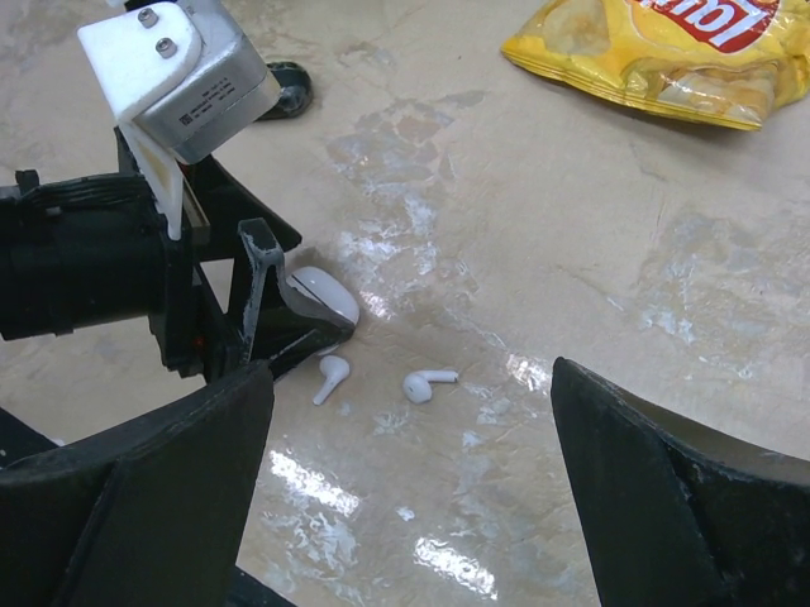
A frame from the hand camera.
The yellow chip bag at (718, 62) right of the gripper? Yes
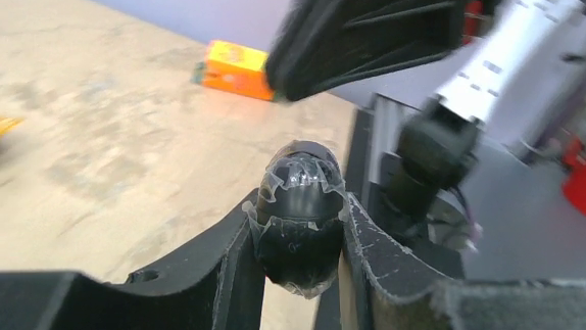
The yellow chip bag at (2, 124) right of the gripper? No
